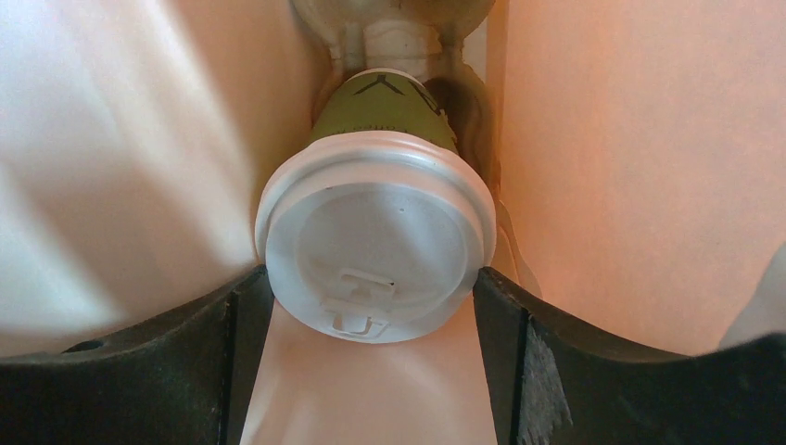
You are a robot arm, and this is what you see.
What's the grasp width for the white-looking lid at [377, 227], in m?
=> approximately 0.081m
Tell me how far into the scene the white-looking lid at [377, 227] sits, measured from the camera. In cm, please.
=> approximately 12.5cm
